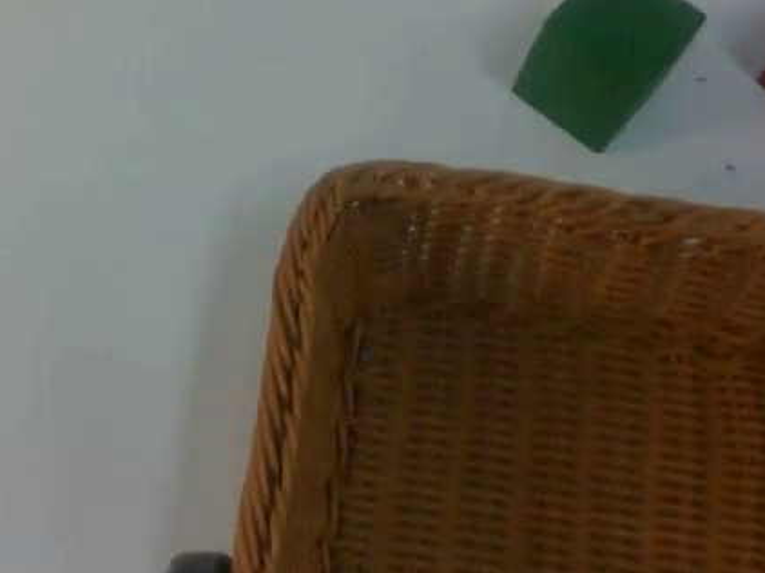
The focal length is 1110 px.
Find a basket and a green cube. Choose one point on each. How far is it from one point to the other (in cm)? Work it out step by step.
Basket: pixel (541, 510), depth ~ 41.3 cm
Green cube: pixel (602, 53), depth ~ 44.5 cm
Gap across the image ~ 17.9 cm
Depth gap = 44.5 - 41.3 = 3.2 cm
Distance = sqrt(gap across the image**2 + depth gap**2) = sqrt(17.9**2 + 3.2**2) = 18.2 cm
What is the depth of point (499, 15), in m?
0.51
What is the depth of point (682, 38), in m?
0.45
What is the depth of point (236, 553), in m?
0.35
